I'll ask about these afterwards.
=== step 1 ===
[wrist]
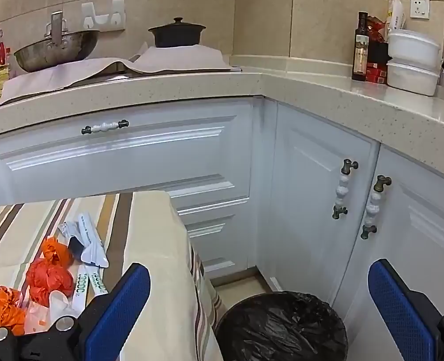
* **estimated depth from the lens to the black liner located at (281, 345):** 51.5 cm.
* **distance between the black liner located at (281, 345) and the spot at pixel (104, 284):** 41.6 cm.
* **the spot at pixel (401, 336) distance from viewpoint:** 6.3 cm.
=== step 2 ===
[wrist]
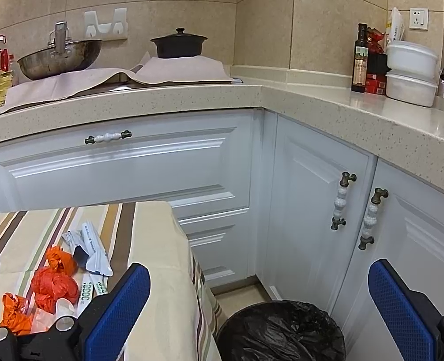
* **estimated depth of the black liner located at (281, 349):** 51.9 cm.
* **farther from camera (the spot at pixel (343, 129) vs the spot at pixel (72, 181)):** The spot at pixel (72, 181).
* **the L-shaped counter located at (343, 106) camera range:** 40.5 cm.
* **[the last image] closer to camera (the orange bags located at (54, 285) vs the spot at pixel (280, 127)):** The orange bags located at (54, 285).
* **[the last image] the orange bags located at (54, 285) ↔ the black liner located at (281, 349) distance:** 49.1 cm.
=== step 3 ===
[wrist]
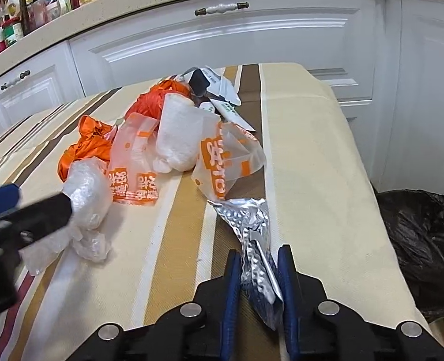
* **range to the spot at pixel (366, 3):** 49.6 cm.
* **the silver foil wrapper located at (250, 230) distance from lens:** 13.0 cm.
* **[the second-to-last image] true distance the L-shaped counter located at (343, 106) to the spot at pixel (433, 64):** 51.0 cm.
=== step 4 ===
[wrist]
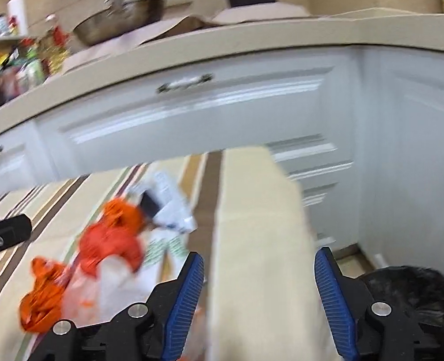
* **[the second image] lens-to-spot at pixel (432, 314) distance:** 6.0 cm.
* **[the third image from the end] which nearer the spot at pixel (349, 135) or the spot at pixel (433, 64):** The spot at pixel (349, 135).
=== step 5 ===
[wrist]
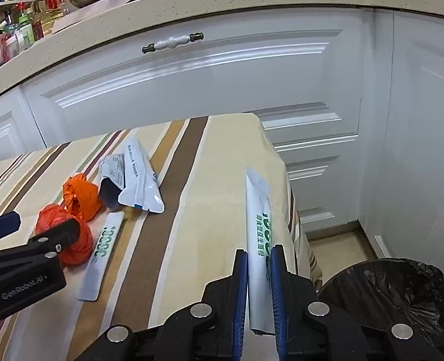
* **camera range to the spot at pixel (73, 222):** 18.5 cm.
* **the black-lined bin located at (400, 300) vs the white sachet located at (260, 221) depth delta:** 22.3 cm.
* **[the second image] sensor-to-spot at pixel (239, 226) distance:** 86.8 cm.
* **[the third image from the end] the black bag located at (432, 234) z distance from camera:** 41.1 cm.
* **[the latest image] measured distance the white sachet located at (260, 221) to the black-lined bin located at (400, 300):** 41.0 cm.
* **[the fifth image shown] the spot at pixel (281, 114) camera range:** 57.6 cm.
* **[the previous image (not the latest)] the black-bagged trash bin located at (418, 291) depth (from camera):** 38.1 cm.
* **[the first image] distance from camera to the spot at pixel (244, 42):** 102.5 cm.
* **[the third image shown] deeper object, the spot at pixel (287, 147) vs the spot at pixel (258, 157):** The spot at pixel (287, 147).
